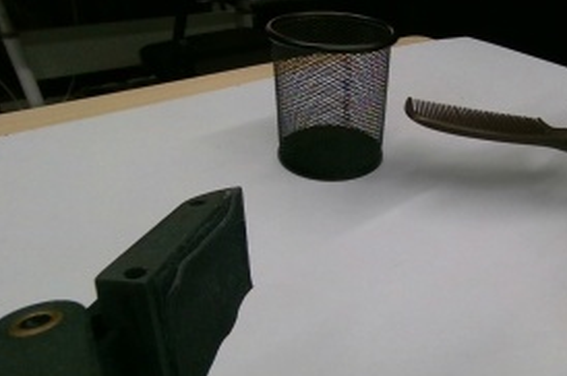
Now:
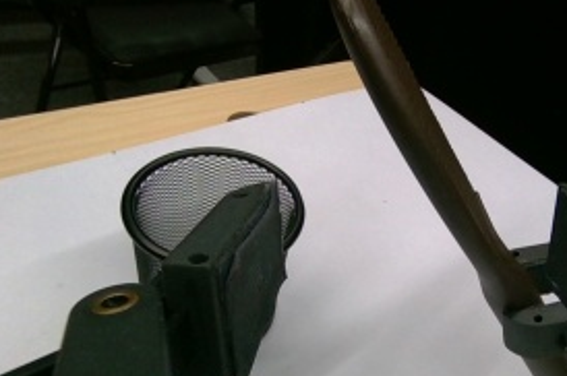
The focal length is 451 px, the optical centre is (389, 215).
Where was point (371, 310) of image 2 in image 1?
[463, 155]
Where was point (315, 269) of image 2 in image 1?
[410, 135]
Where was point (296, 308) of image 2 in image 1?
[399, 155]
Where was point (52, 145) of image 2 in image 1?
[192, 94]
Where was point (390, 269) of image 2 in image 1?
hidden
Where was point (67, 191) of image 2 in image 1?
[210, 104]
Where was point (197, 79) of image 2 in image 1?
hidden
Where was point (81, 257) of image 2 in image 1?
[228, 134]
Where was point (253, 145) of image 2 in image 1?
hidden
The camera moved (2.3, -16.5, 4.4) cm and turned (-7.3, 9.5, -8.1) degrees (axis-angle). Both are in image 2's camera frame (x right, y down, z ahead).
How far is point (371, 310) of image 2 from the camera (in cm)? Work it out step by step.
Match in image 1: (463, 155)
Lens distortion: small
Corrected for the turn = (463, 155) rotated by (7.3, -9.5, 8.1) degrees = (400, 103)
Disparity in y = 103 - 310 = -207 px
Pixels from centre = 103 - 215 = -112 px
Depth = (focal length × move down - pixels from centre × move ahead) / disparity = (451 × (-16.5) - (-112) × 4.4) / (-207) = (-7441.5 - (-492.8)) / (-207) = -6948.7 / (-207) = 33.6 cm
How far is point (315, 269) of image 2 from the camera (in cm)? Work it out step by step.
Match in image 1: (410, 135)
Lens distortion: small
Corrected for the turn = (410, 135) rotated by (7.3, -9.5, 8.1) degrees = (350, 72)
Disparity in y = 72 - 269 = -197 px
Pixels from centre = 72 - 215 = -143 px
Depth = (focal length × move down - pixels from centre × move ahead) / disparity = (451 × (-16.5) - (-143) × 4.4) / (-197) = (-7441.5 - (-629.2)) / (-197) = -6812.3 / (-197) = 34.6 cm
